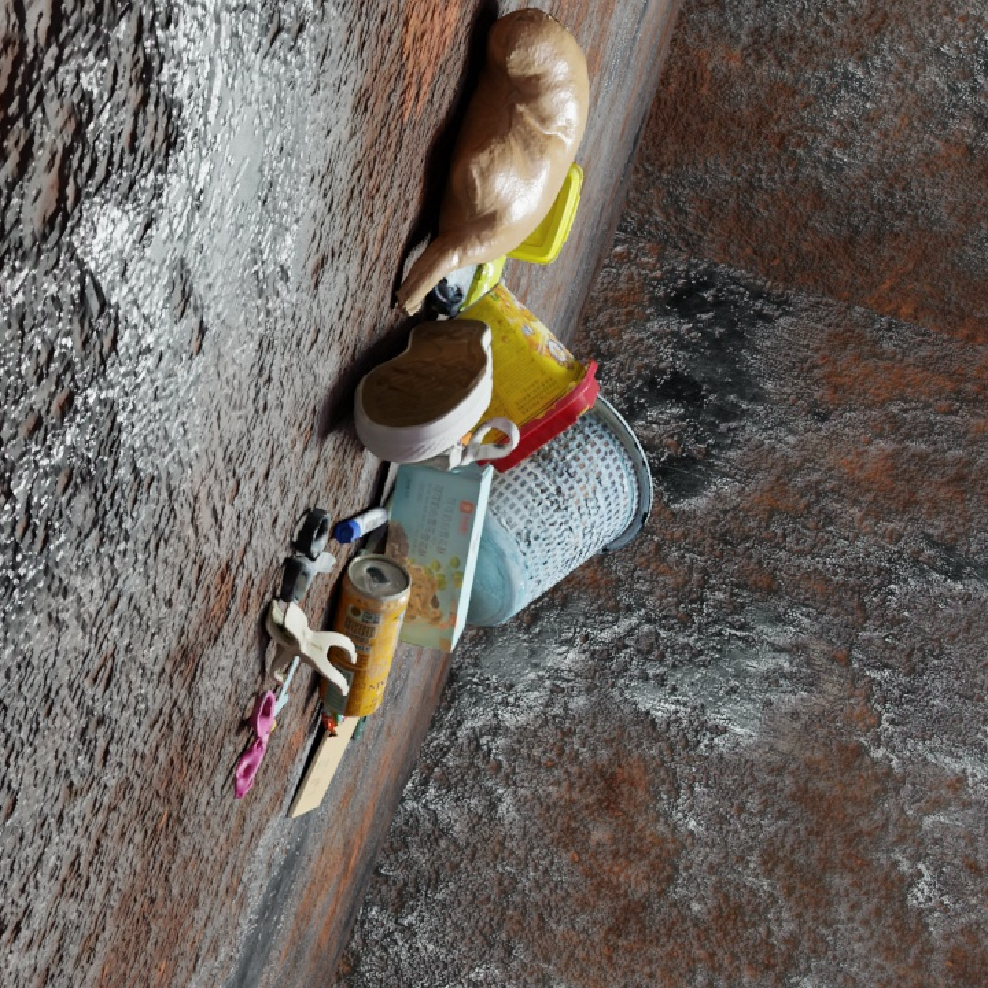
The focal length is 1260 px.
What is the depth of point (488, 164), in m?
0.84
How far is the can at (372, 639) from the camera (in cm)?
108.3
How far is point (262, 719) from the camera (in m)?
0.91
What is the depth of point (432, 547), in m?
1.08
